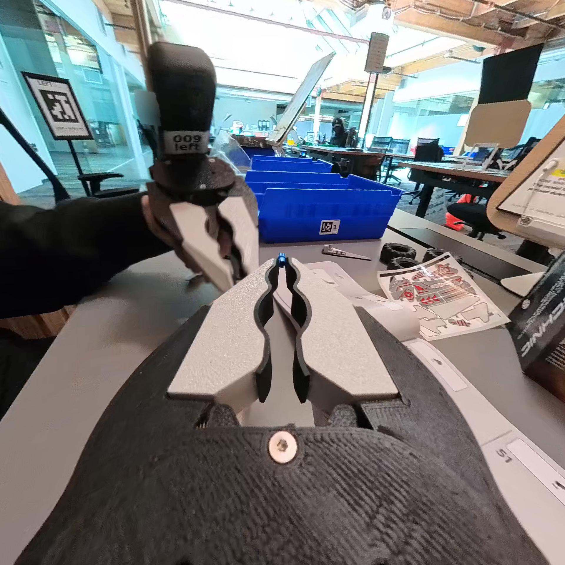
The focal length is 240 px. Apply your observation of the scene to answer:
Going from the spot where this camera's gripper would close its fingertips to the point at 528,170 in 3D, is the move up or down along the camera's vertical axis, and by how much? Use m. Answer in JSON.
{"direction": "up", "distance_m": 0.142}

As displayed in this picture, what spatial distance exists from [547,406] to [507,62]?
6.475 ft

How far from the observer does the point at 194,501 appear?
4.3 cm

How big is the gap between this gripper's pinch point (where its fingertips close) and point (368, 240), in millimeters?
405

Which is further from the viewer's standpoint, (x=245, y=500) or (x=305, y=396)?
(x=305, y=396)

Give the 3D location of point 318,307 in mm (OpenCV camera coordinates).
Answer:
(14, 10, 94)

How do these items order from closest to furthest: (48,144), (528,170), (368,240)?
1. (528,170)
2. (368,240)
3. (48,144)

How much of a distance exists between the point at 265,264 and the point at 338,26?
6676mm

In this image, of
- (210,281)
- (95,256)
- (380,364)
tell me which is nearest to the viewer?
(380,364)

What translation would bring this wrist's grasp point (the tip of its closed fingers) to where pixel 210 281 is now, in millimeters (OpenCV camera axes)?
(-55, 13, 30)

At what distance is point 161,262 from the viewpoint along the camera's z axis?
1.191ft

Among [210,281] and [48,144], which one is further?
[48,144]

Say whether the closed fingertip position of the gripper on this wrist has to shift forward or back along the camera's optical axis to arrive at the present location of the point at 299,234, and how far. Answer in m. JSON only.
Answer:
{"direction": "forward", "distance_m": 0.307}

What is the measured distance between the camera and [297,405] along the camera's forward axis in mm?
184

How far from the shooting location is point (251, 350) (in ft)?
0.249

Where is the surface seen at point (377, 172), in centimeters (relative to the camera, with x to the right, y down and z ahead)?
(144.5, -167.4, 360.9)

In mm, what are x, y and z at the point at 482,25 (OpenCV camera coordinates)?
(3865, -4963, 4582)

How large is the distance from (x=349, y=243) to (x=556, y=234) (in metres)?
0.277

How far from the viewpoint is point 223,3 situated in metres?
4.403

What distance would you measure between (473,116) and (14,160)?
5052 mm

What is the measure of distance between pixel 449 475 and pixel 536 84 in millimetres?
7999

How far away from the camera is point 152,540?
3.8 centimetres

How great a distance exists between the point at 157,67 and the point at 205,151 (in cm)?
8.4

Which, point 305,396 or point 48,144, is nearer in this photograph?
point 305,396

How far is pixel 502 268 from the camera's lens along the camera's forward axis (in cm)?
43.0

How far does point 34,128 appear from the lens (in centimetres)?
355.0

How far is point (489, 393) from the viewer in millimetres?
204
